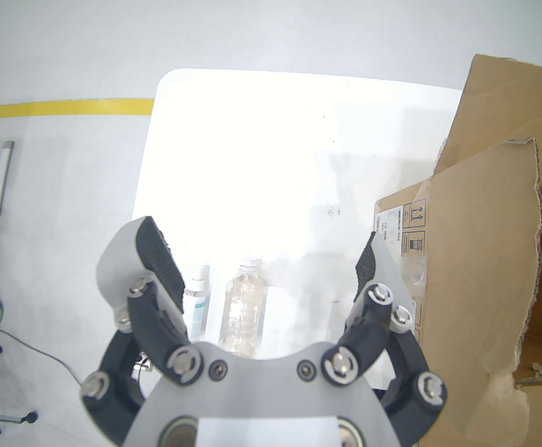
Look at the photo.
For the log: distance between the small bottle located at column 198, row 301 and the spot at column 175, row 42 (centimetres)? 145.9
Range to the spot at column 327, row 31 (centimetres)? 107.0
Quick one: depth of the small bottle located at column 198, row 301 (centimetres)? 37.9
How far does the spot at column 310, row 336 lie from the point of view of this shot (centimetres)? 38.5
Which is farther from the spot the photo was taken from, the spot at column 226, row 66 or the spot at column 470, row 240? spot at column 226, row 66
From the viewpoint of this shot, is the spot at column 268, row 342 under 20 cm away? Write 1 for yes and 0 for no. 0
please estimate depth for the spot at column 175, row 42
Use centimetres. 112.2
